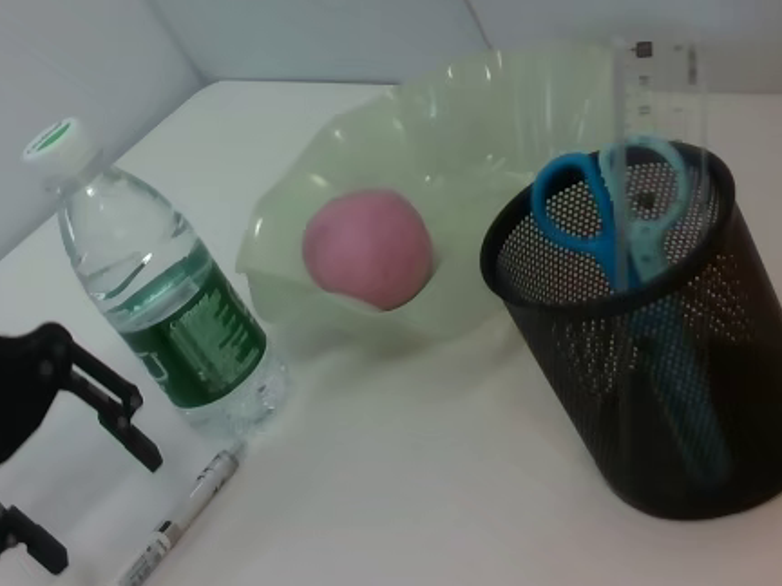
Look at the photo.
### Pushed sideways the long way to the frame's border, which border does the scissors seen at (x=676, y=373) hit, right or left?
left

### From the camera's view, to catch the scissors before it topples sideways into the bottle seen at (x=143, y=268), put the support on its left or right side?
left

